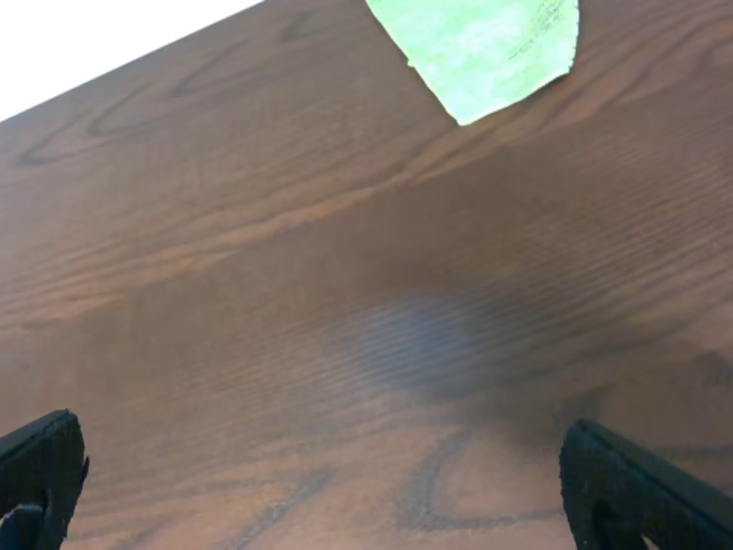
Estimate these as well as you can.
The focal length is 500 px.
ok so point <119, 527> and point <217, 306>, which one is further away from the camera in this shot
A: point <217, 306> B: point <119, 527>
A: point <217, 306>
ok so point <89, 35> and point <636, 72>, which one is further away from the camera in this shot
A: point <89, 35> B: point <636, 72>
A: point <89, 35>
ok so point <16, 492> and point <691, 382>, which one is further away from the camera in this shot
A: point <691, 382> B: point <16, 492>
A: point <691, 382>
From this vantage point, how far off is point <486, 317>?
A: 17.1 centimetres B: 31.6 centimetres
B: 31.6 centimetres
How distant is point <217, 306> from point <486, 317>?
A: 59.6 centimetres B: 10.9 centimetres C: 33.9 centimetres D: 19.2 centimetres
D: 19.2 centimetres
